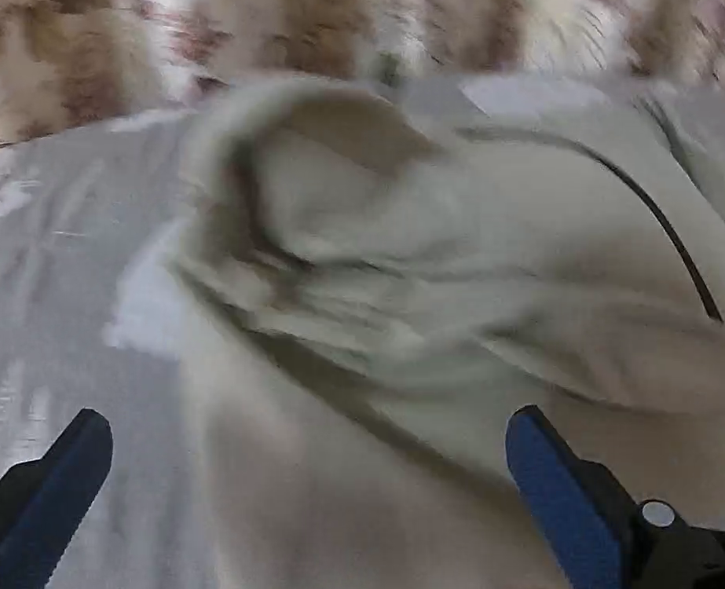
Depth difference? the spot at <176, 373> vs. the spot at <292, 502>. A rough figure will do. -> The extra depth of the spot at <176, 373> over the spot at <292, 502> is 0.05 meters.
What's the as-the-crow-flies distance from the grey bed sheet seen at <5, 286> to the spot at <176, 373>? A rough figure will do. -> The distance from the grey bed sheet seen at <5, 286> to the spot at <176, 373> is 0.15 meters.
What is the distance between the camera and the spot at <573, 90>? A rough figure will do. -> In camera coordinates, the spot at <573, 90> has a depth of 0.44 meters.
